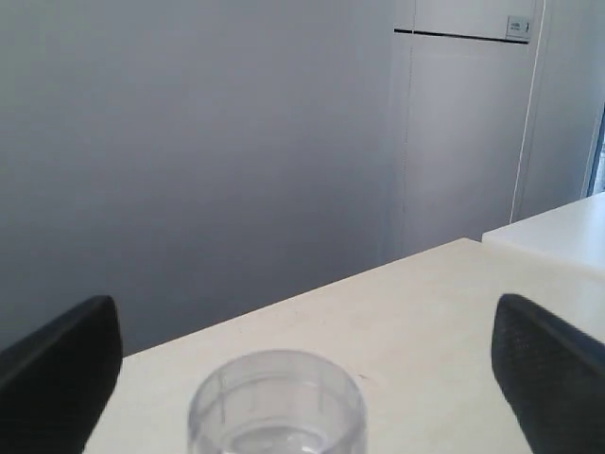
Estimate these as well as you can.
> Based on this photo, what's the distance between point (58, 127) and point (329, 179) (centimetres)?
58.9 centimetres.
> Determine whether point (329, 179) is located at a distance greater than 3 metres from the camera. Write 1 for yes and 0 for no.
0
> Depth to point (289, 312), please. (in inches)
24.3 inches.
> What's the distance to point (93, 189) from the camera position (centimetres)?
78.2 centimetres.
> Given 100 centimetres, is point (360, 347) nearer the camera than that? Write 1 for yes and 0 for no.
1
